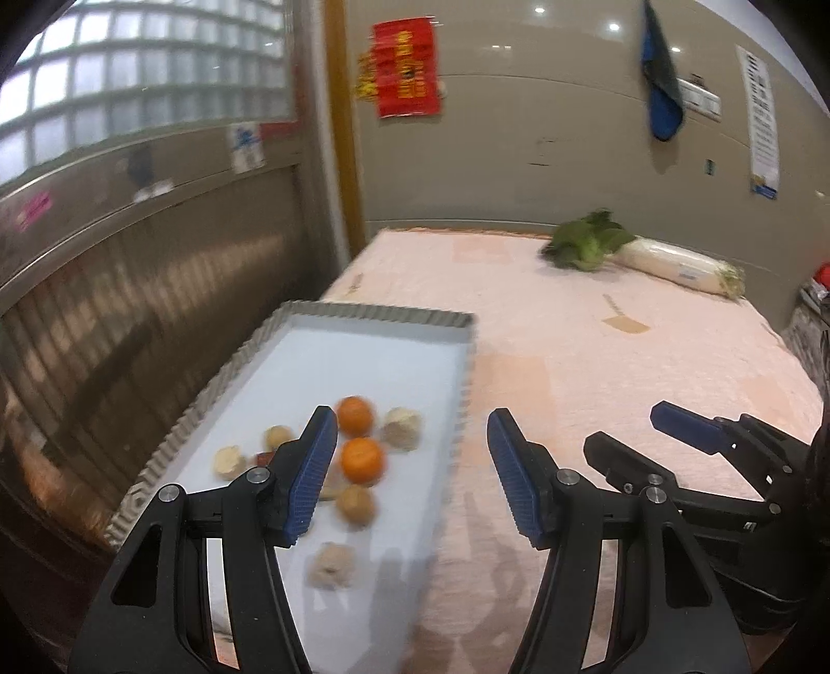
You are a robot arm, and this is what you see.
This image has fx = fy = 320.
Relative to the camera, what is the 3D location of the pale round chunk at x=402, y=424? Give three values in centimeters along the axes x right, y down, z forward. [-0.6, 6.2, 22.2]
